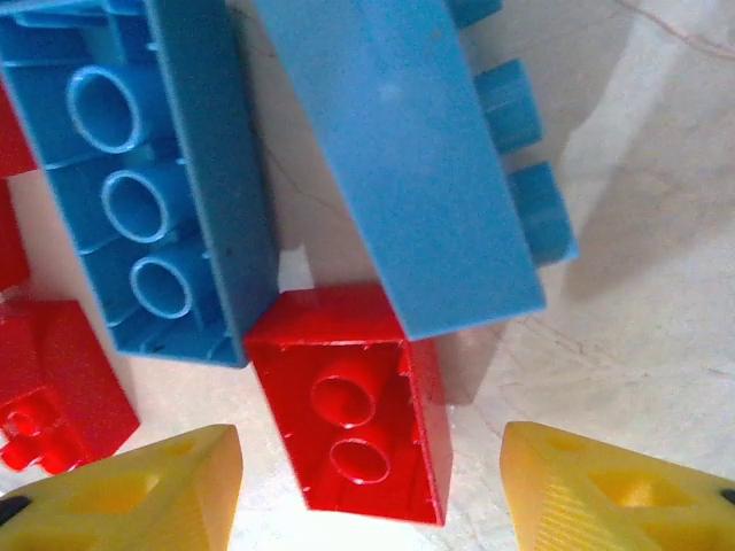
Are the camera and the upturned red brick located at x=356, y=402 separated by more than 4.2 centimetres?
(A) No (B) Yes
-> B
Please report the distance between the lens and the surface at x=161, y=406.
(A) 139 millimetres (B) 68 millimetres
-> A
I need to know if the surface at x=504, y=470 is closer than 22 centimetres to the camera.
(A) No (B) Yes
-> B
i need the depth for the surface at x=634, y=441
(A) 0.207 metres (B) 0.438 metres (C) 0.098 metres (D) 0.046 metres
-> C
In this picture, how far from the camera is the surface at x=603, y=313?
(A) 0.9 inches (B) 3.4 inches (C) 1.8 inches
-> B
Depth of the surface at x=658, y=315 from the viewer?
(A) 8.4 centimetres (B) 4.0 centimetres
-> A
